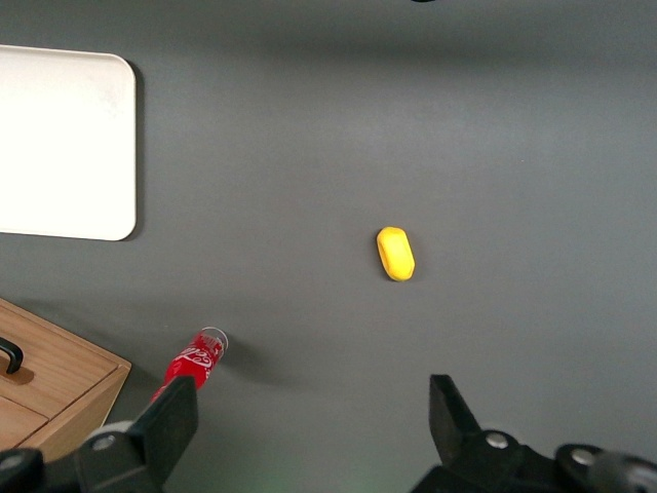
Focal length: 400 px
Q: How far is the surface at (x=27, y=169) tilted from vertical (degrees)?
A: 89°
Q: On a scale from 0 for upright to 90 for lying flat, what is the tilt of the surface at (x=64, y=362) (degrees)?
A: 0°
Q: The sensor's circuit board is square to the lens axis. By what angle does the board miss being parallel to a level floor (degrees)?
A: 9°
